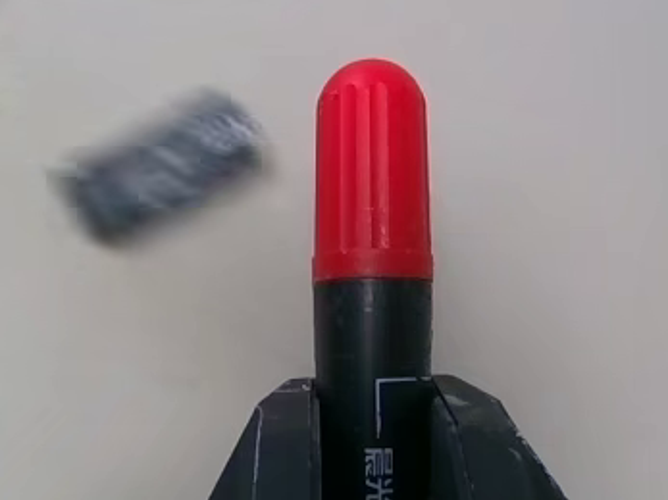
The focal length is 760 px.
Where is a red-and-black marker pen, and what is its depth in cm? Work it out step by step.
Location: (372, 197)
Edges: (316, 390), (432, 390)
Apparent size = 432 - 316 = 116 px
Real size ≈ 1.8 cm
Distance from the camera = focal length * real size / apparent size = 760 * 1.8 / 116 = 11.8 cm
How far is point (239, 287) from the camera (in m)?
0.186
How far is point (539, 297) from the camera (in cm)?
20.7
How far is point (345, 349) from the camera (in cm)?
11.7
